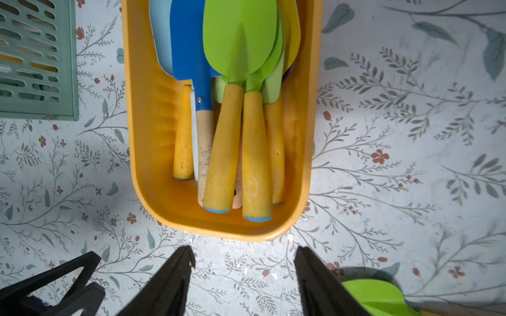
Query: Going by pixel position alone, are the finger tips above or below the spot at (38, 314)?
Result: Above.
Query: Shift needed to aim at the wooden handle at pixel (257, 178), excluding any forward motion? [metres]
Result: Right by 0.009 m, up by 0.008 m.
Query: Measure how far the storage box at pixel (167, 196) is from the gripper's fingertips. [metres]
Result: 0.130 m.
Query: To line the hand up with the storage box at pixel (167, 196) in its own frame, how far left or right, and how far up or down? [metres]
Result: Left by 0.086 m, down by 0.037 m.
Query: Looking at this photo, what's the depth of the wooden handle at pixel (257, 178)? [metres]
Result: 0.143 m.
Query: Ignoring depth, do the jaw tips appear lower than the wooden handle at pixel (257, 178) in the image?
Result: Yes.
